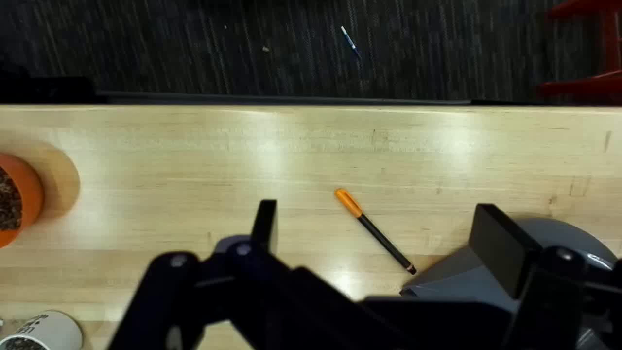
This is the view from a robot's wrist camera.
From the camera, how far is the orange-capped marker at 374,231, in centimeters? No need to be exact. about 43 centimeters
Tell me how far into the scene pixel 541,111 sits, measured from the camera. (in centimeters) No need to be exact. about 41 centimeters
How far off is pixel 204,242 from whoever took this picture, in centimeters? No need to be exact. about 45 centimeters
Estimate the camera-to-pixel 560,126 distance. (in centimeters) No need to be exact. about 41 centimeters
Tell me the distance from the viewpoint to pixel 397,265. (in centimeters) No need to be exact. about 45 centimeters
